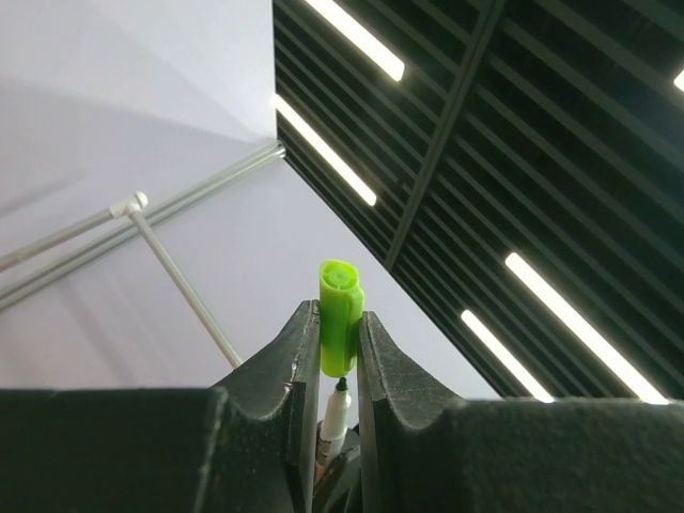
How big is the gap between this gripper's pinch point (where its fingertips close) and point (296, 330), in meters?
0.034

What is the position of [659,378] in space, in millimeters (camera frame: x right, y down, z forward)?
(1578, 608, 2263)

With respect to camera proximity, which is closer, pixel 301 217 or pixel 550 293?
pixel 301 217

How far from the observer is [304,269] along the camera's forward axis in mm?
1012

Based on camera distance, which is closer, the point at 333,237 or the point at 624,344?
the point at 333,237

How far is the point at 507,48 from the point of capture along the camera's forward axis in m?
2.035

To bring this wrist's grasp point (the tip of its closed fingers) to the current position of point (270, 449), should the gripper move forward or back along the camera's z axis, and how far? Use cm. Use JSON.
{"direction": "back", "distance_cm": 9.9}

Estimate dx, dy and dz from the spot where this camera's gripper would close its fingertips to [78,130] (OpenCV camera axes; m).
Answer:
(-0.431, -0.226, 0.601)

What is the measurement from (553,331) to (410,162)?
1315 millimetres

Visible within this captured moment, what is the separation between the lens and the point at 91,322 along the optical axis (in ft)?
2.983

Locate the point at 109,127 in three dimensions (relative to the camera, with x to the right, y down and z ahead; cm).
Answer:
(-40.0, -22.1, 79.0)

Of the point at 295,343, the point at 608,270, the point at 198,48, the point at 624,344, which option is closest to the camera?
the point at 295,343

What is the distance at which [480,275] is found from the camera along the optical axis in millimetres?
2961

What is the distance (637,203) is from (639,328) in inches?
26.78

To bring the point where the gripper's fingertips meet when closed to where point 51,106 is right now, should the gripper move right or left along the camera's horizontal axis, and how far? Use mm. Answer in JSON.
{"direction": "left", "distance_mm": 437}

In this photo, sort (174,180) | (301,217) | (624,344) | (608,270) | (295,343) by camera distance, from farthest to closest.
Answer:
(624,344)
(608,270)
(301,217)
(174,180)
(295,343)

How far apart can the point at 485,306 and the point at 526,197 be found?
96.9 centimetres

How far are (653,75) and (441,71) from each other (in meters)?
1.062

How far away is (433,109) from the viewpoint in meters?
2.490

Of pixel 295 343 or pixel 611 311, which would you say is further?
pixel 611 311

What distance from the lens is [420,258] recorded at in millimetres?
3377

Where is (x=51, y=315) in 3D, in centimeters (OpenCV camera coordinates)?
(-57.7, 11.8, 90.6)

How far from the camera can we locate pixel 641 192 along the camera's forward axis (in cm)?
192.4

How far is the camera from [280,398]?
0.074 m

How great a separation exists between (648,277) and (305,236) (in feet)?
5.633

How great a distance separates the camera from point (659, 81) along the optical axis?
61.86 inches

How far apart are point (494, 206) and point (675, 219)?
0.887 meters
